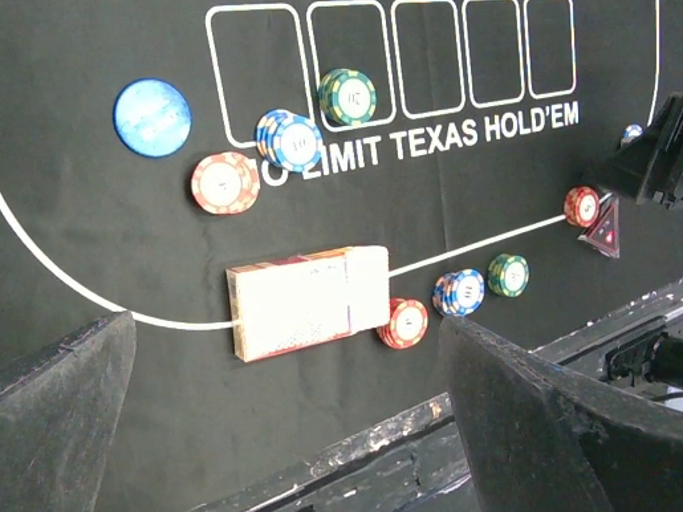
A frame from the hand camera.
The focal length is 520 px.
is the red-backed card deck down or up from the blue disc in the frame down
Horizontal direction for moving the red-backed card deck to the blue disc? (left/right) left
